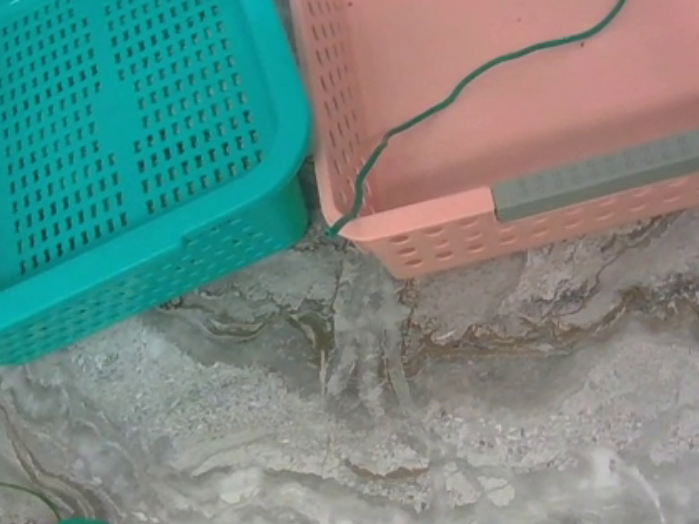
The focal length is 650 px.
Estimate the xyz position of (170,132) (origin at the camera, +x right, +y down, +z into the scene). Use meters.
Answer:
(-0.108, -0.078, 0.408)

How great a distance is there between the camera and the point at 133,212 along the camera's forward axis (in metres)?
0.39

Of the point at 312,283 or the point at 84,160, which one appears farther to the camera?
the point at 84,160

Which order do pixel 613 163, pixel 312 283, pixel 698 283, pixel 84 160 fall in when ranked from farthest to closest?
1. pixel 84 160
2. pixel 312 283
3. pixel 698 283
4. pixel 613 163

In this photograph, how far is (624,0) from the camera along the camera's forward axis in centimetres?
34.7

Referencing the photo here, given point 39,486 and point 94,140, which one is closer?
point 39,486

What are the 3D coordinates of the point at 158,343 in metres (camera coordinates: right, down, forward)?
(-0.104, 0.045, 0.359)

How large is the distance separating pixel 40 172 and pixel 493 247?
0.30 metres

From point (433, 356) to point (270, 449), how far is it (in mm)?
92

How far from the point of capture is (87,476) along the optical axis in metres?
0.34

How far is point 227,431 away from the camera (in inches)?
12.87

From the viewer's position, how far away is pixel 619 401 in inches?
10.86

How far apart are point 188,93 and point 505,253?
22.5 centimetres

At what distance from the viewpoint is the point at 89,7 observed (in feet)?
1.56

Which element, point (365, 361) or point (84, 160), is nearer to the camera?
point (365, 361)

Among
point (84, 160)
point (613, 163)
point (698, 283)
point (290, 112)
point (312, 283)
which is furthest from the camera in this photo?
point (84, 160)

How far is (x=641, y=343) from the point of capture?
0.927 ft

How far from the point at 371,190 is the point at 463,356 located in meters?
0.10

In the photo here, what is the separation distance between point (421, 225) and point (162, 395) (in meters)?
0.18

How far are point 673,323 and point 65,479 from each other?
0.32 meters

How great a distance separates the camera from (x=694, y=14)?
0.33m

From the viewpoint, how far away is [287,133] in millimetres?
252

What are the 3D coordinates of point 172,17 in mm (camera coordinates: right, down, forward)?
(-116, -160, 447)
